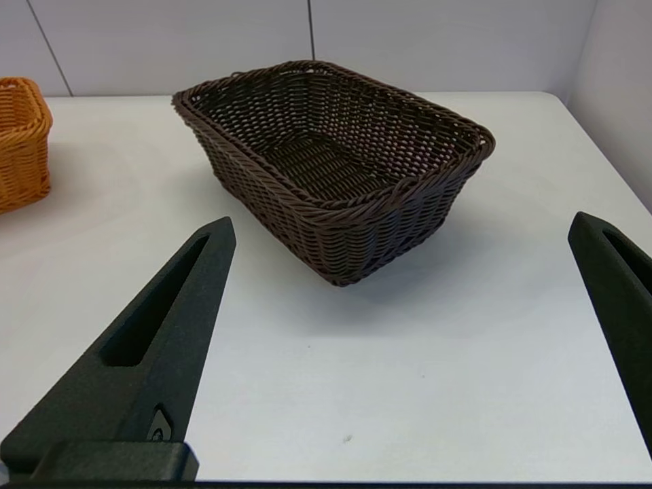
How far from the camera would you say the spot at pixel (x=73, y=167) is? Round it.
Roughly 60 cm
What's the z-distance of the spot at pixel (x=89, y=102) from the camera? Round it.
Roughly 77 cm
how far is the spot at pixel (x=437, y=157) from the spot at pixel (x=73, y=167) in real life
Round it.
Roughly 47 cm
